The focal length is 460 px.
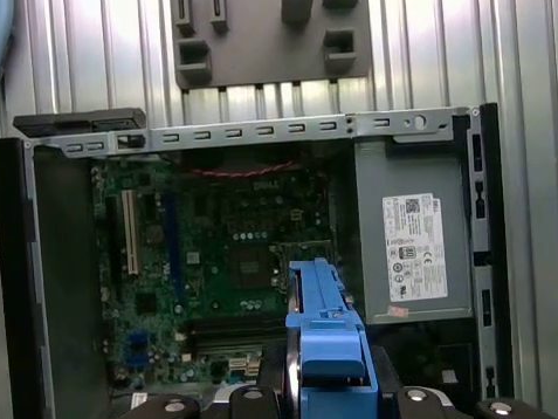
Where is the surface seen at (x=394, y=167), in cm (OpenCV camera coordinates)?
(8.5, -3.1, 33.7)

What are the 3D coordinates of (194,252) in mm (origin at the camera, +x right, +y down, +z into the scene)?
(-87, 44, 483)

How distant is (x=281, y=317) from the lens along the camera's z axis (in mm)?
486

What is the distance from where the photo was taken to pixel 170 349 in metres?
0.490

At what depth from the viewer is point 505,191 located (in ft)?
1.633

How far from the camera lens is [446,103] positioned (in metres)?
0.493

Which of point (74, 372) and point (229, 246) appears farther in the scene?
point (229, 246)

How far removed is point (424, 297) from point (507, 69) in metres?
0.299

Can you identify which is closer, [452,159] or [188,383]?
[452,159]

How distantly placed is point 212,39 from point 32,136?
0.701 ft

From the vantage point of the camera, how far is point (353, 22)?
485mm

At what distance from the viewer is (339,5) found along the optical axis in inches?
18.80

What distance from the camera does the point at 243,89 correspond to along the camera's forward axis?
1.616 ft

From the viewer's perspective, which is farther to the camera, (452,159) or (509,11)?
(509,11)

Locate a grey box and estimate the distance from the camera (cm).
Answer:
(415,174), 33.7 cm

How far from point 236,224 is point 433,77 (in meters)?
0.263

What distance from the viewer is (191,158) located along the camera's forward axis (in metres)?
0.340

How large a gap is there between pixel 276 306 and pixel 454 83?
30.5cm
